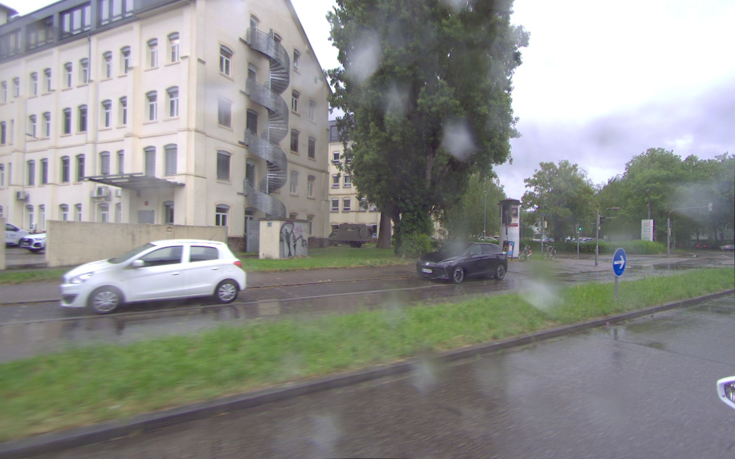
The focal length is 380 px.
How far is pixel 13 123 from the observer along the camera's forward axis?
32573 mm

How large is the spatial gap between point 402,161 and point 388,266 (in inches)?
223

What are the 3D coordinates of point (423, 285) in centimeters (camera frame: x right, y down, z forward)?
(201, 195, 1434)

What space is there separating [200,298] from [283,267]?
6.35 m

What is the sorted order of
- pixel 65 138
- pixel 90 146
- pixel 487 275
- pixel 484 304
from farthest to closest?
pixel 65 138 → pixel 90 146 → pixel 487 275 → pixel 484 304

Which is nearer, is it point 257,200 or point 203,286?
point 203,286

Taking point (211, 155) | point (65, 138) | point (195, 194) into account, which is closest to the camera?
point (195, 194)

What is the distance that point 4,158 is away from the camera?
34.0 meters

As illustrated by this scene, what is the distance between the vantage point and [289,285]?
11.6 meters

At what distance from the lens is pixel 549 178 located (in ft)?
151

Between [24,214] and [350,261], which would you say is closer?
[350,261]

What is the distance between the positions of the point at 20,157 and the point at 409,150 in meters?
34.7

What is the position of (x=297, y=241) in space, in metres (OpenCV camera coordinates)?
(-4.46, 0.52, 23.14)

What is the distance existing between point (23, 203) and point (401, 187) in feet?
111

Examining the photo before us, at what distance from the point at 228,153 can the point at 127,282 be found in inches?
853

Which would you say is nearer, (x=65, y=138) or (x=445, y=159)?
(x=445, y=159)

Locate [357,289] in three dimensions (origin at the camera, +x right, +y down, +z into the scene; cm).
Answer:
(-38, 166, 1135)

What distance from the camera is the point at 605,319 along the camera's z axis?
7177 mm

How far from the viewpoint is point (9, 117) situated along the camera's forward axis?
33860mm

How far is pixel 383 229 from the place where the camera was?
35554mm

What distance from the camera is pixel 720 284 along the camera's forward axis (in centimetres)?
1193

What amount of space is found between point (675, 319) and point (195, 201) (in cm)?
2481

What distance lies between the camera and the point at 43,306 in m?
7.75
